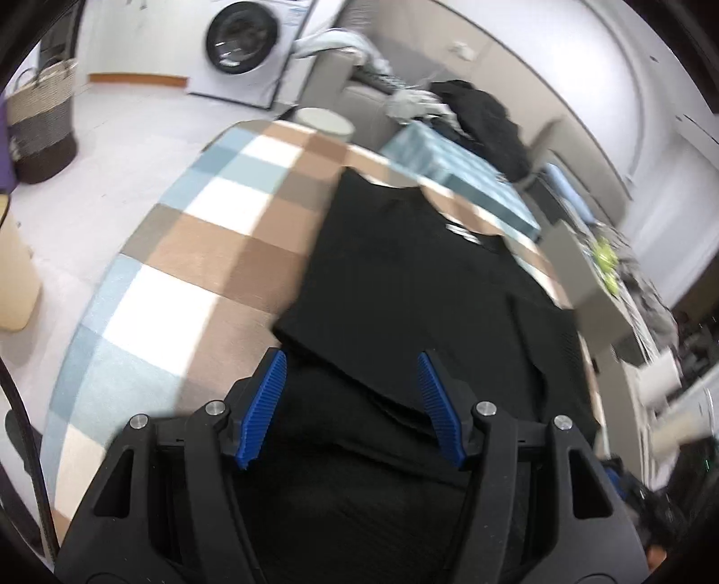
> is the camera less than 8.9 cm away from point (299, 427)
Nope.
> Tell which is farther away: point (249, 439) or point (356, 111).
Point (356, 111).
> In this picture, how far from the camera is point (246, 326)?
18.8 cm.
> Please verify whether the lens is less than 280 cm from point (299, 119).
Yep.
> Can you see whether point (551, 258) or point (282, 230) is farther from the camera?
Point (551, 258).
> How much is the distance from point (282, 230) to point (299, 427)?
17.9 cm.
